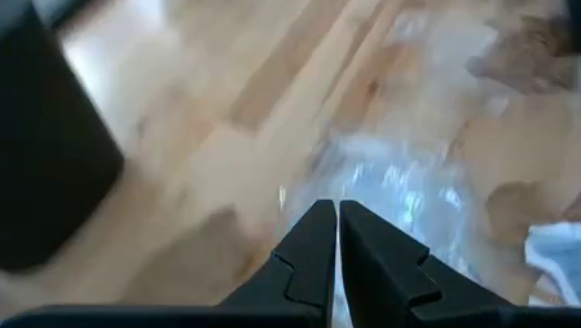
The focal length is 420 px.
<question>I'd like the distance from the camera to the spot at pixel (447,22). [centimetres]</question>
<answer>47.4</answer>
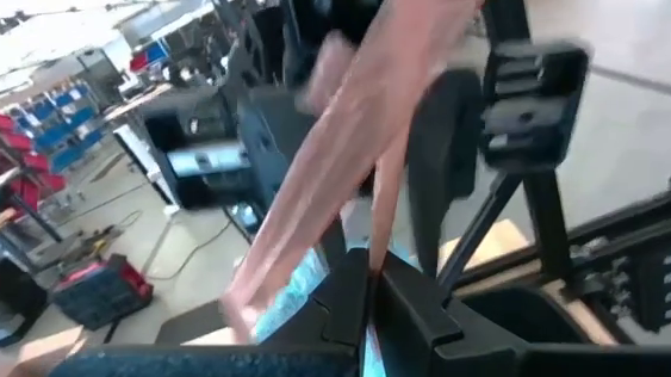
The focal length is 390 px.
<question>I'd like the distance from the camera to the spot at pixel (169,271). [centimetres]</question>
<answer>274.6</answer>
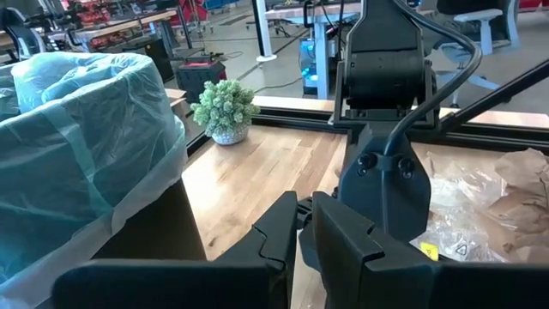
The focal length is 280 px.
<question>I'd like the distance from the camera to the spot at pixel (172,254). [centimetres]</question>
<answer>29.6</answer>
